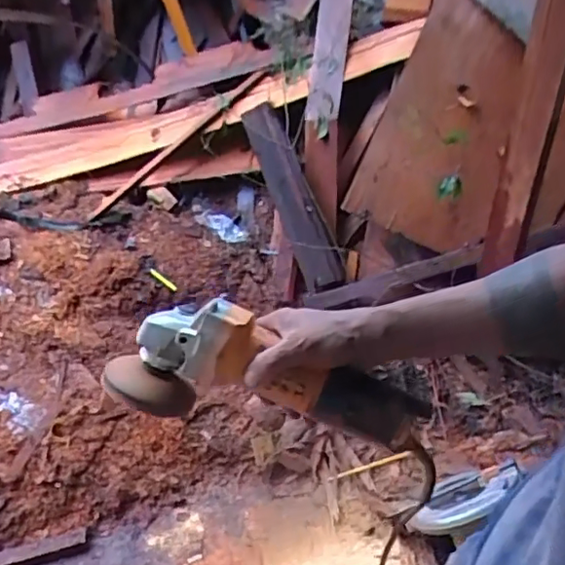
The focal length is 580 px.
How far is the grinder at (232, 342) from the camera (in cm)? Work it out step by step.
Endpoints: (104, 365), (430, 406)
True size ≈ 29.6 cm
Apparent size = √((430 − 104)² + (406 − 365)²) = 329 px
Distance from the camera = focal length × true size / apparent size = 580 × 29.6 / 329 = 52.2 cm
